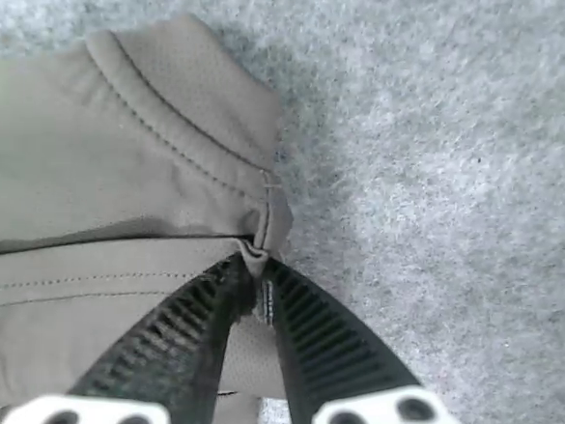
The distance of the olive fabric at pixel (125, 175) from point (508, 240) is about 12.5 cm.
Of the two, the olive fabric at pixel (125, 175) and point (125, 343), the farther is the olive fabric at pixel (125, 175).
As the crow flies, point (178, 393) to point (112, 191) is 7.6 cm.
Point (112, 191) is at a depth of 13.7 cm.
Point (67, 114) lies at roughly 12.6 cm from the camera.
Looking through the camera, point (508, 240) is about 14.5 cm away.
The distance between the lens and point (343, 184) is 13.8 cm.
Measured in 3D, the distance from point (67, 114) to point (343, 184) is 8.4 cm.
